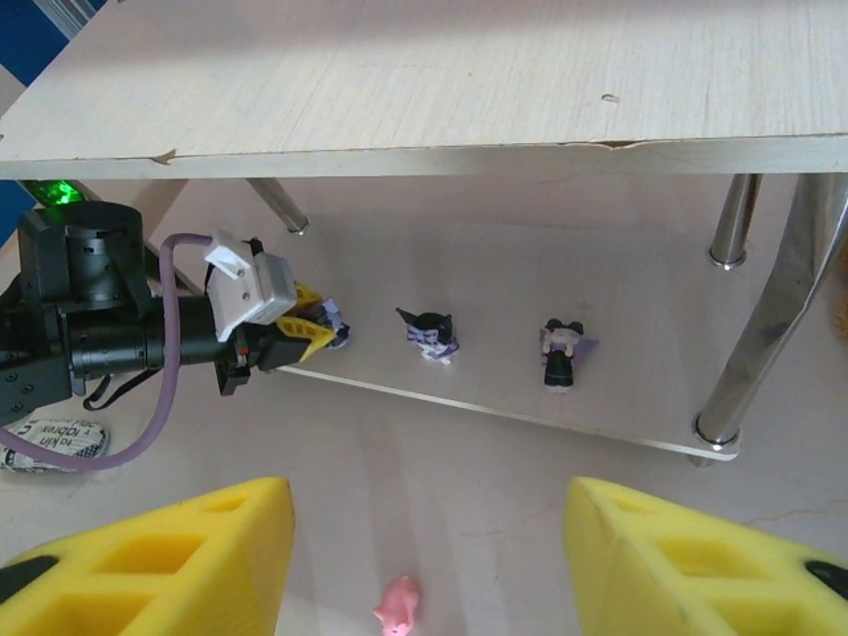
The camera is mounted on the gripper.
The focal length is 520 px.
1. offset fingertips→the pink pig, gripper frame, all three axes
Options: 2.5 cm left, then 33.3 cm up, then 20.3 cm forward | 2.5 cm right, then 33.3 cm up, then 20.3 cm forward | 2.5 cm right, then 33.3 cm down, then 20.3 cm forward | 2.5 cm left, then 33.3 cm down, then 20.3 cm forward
2.5 cm left, then 33.3 cm down, then 20.3 cm forward
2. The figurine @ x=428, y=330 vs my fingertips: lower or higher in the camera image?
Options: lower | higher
higher
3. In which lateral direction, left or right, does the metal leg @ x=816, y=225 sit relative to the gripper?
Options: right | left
right
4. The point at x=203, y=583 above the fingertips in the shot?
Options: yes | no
no
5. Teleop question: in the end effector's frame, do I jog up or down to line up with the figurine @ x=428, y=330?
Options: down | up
down
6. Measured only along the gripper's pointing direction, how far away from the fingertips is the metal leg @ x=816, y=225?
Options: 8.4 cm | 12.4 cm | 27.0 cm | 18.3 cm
12.4 cm
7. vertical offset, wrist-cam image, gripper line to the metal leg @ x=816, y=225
1.5 cm up
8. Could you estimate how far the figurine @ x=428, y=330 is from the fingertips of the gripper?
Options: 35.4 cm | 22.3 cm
35.4 cm
